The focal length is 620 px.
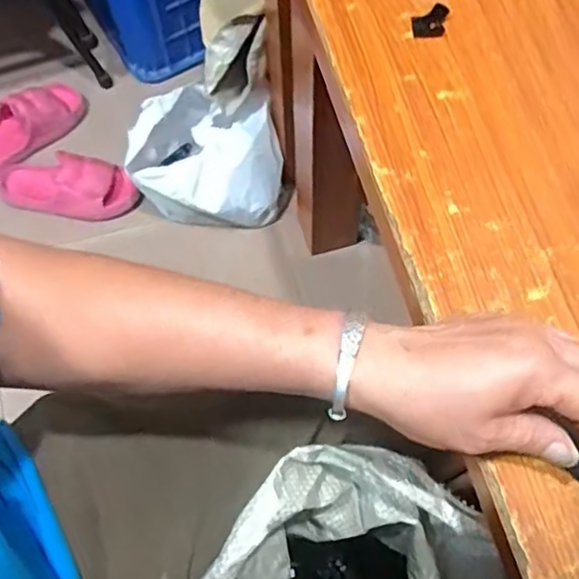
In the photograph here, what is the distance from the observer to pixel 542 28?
0.482 m

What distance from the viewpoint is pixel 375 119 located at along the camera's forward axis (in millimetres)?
443

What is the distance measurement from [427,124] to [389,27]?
88 millimetres

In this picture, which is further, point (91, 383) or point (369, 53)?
point (369, 53)

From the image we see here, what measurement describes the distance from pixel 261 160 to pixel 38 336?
74.2 cm

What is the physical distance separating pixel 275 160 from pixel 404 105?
2.008ft

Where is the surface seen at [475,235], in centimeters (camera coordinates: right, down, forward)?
(12.0, -3.2, 40.2)

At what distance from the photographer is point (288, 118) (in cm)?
96.8

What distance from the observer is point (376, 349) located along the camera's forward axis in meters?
0.305

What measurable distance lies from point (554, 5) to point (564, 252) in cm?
21.2

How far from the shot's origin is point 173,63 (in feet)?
4.015

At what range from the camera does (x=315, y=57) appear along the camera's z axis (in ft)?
2.809

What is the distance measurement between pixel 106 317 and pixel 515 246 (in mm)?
253

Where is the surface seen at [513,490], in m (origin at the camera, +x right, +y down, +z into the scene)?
(0.126, 0.113, 0.328)

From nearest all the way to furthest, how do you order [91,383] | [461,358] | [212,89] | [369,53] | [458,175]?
[461,358]
[91,383]
[458,175]
[369,53]
[212,89]

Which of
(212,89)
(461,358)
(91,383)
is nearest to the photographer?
(461,358)

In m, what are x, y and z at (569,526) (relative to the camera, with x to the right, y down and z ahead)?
(0.156, 0.131, 0.319)

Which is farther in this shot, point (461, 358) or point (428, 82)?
point (428, 82)

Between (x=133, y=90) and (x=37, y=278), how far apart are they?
1.015m

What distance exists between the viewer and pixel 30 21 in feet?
4.339

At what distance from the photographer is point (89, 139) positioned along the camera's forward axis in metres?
1.279

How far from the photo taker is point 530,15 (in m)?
0.488

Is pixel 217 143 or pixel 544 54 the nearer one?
pixel 544 54
